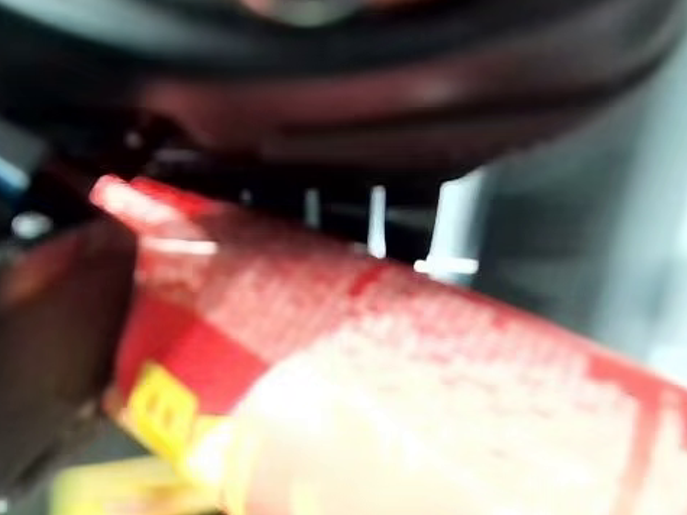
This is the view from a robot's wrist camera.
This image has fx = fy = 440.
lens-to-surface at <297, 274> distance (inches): 3.2
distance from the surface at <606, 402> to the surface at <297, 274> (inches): 2.2
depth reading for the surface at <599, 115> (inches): 2.4
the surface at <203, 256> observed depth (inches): 3.4
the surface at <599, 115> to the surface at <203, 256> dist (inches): 2.7
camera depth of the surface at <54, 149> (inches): 2.4
